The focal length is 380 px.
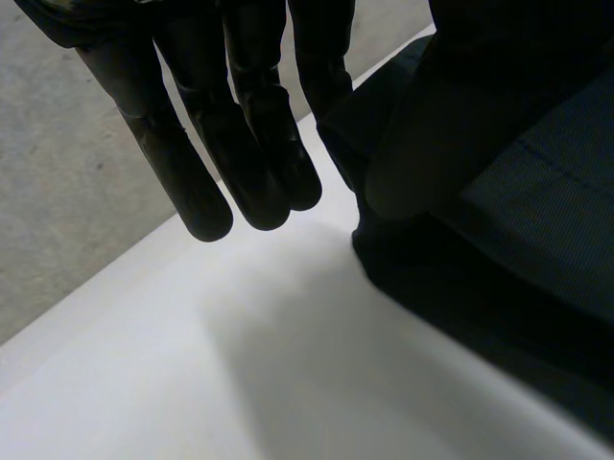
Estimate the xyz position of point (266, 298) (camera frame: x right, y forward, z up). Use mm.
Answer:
(-23, 206, -36)

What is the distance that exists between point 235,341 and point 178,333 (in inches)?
2.21

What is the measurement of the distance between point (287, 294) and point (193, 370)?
0.06m

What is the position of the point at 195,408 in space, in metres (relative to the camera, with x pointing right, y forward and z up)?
(-0.049, 0.164, -0.077)

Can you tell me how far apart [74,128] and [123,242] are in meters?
0.15

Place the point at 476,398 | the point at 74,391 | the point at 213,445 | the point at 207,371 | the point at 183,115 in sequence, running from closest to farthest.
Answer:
the point at 476,398 → the point at 213,445 → the point at 207,371 → the point at 74,391 → the point at 183,115

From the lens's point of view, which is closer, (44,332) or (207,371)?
(207,371)

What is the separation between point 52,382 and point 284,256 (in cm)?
19.6

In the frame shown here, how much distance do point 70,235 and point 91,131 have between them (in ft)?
0.42

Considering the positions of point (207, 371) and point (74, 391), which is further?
point (74, 391)

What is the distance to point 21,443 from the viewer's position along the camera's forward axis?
0.22m

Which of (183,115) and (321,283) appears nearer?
(321,283)

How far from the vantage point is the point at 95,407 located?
0.21m

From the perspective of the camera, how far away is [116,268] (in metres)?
0.44

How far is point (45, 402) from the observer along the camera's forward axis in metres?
0.25

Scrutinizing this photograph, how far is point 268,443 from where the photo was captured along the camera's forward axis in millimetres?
130

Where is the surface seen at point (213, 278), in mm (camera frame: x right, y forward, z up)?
(-67, 266, -32)

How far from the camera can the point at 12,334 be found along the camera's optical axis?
17.32 inches

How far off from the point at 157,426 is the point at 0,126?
1.331ft

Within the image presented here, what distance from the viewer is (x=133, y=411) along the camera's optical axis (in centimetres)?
18.6

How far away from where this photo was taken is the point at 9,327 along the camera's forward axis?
0.44 meters

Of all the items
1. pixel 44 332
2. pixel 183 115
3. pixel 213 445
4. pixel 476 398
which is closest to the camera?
pixel 476 398

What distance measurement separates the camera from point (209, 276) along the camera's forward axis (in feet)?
0.89
